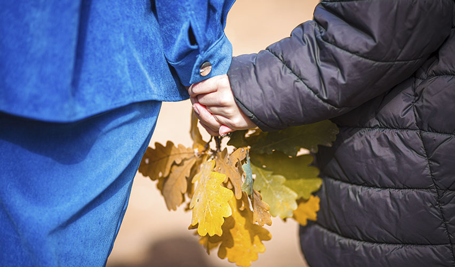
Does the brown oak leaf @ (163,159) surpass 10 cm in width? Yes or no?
no
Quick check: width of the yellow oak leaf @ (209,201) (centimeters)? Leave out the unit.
6.0
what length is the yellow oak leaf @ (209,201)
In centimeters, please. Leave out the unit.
10.9
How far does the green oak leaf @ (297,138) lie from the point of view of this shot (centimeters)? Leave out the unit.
87.1
